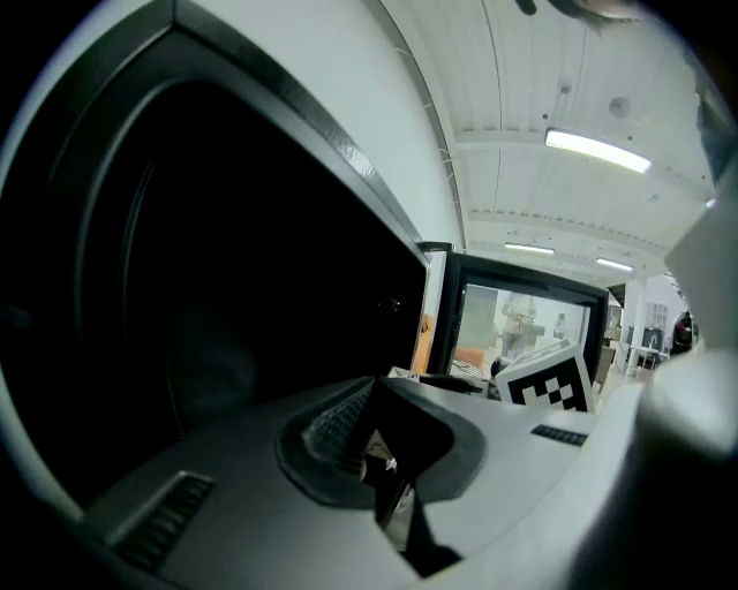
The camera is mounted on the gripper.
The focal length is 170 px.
the spot at (368, 164) depth from viewpoint: 10.8cm
viewer distance to the spot at (400, 228): 16.9cm
the spot at (526, 286) depth estimate: 24.5cm
distance from the spot at (445, 383) to the spot at (526, 286): 22.4cm
the spot at (421, 202) compared to the spot at (445, 383), nearer: the spot at (445, 383)
